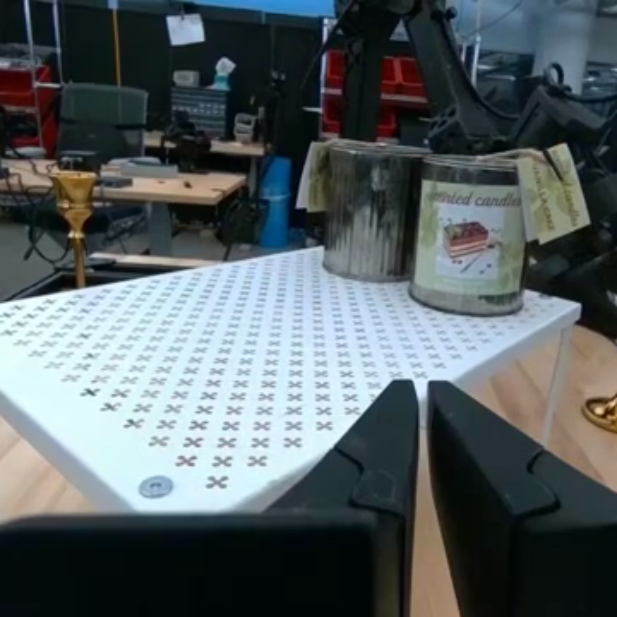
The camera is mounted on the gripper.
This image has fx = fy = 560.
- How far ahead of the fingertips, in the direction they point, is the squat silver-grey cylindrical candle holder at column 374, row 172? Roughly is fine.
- 0.28 m
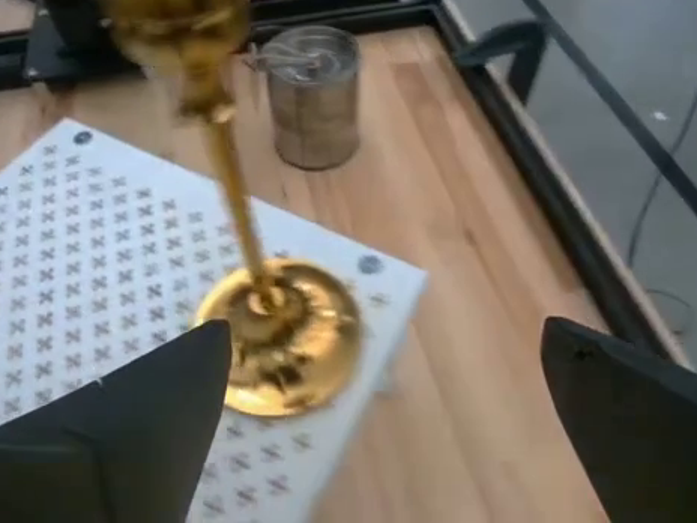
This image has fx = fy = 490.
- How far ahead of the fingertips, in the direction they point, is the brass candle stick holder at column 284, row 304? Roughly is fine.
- 0.06 m
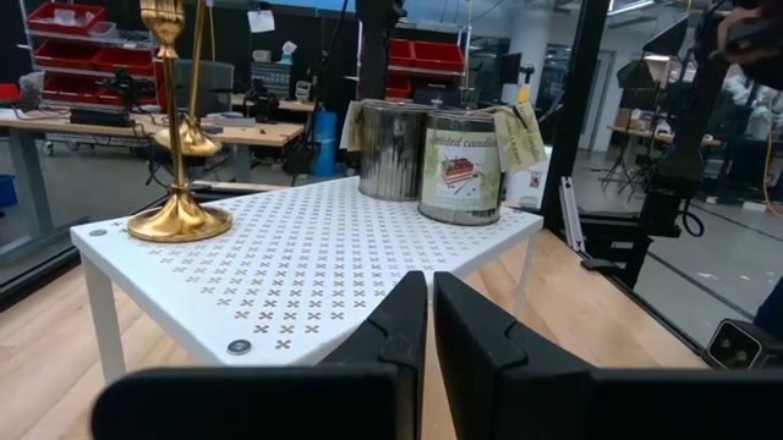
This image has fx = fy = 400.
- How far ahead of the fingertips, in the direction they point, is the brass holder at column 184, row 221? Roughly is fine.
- 0.15 m
